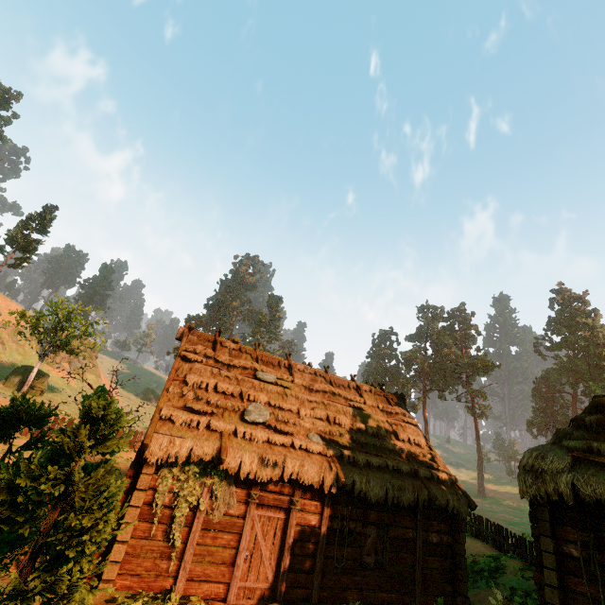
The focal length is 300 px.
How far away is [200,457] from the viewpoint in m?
8.65

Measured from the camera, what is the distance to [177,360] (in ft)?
38.1

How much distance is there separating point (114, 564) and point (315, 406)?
787cm

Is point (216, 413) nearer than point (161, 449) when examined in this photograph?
No

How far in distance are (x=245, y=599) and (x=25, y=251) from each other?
59.6 m

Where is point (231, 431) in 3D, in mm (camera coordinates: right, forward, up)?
(-2262, 9586, -4089)

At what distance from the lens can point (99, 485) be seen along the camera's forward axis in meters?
4.10

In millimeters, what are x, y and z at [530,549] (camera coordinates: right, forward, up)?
(10182, 13492, -11026)

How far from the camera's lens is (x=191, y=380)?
35.4ft

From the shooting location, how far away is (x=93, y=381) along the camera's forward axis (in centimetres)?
4688

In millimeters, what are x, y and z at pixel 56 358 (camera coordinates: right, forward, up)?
(-35081, 43094, -8013)

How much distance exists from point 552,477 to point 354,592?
6.95 m

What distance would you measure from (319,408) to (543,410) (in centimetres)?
6724

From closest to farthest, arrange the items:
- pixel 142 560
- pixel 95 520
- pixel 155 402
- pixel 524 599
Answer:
pixel 95 520
pixel 142 560
pixel 524 599
pixel 155 402

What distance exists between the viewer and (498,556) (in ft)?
48.1

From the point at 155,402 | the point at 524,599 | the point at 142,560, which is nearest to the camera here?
the point at 142,560

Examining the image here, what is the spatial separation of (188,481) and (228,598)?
10.3ft

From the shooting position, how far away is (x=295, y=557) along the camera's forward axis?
916 centimetres

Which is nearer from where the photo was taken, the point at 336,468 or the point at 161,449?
the point at 161,449

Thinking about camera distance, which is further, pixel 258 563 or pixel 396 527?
pixel 396 527

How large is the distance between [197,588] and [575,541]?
10232 mm

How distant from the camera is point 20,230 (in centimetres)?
4656

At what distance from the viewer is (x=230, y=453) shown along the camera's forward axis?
8.96 meters
